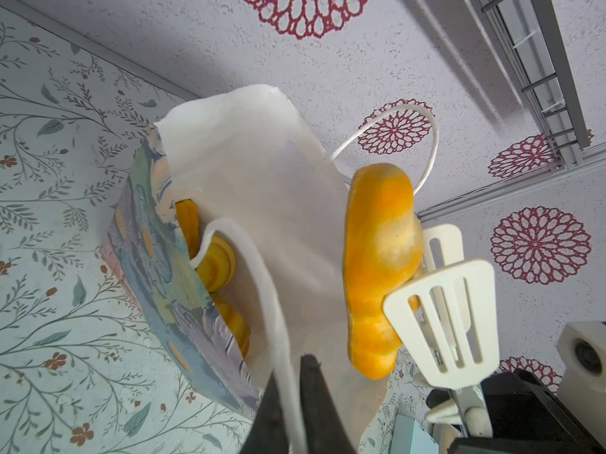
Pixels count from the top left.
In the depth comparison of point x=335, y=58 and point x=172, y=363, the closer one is point x=172, y=363.
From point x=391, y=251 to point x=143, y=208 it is 139 mm.
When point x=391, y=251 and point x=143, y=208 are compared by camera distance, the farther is point x=143, y=208.
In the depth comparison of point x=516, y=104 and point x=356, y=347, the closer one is point x=356, y=347.
